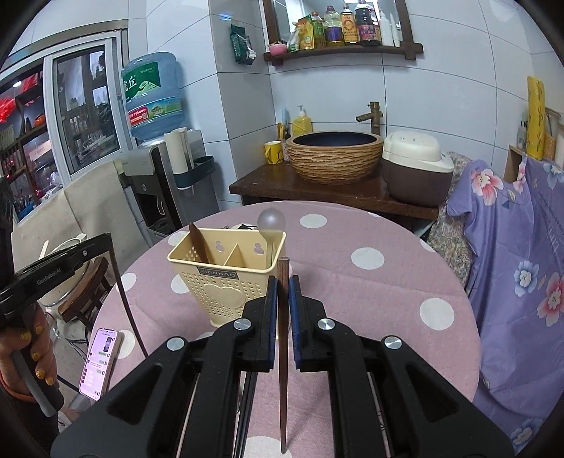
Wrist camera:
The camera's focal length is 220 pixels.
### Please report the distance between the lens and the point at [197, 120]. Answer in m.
0.843 m

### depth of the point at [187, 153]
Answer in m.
0.724 m

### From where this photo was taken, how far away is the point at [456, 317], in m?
0.255 m

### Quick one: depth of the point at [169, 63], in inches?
24.5 in

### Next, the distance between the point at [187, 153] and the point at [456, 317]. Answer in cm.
91.2 cm

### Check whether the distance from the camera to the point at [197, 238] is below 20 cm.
no

